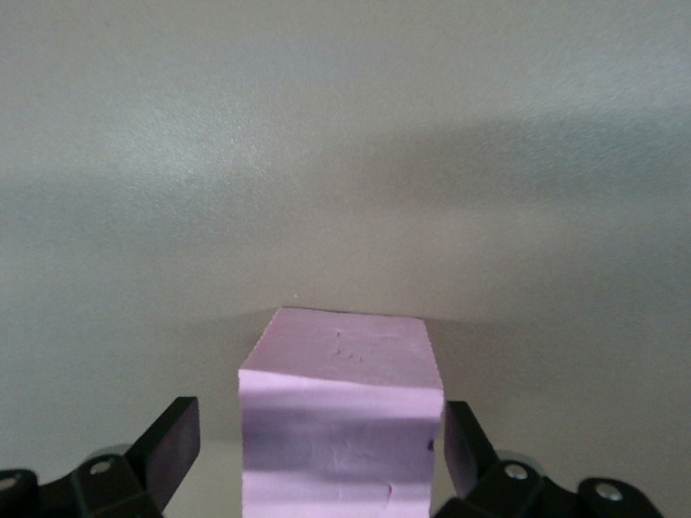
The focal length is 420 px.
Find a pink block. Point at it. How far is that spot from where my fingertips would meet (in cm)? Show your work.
Where the fingertips would meet: at (322, 421), depth ≈ 16.4 cm
Pink block: at (341, 394), depth ≈ 13.1 cm
Forward = object depth - fingertip depth = 13.1 - 16.4 = -3.3 cm
Right of the fingertips ≈ 0.8 cm
Down from the fingertips ≈ -2.1 cm
Straight-line distance = sqrt(forward^2 + right^2 + down^2) = sqrt((-3.3)^2 + 0.8^2 + (-2.1)^2) = 4.0 cm
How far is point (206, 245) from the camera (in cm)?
18.3
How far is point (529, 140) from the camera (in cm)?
16.2
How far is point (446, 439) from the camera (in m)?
0.147
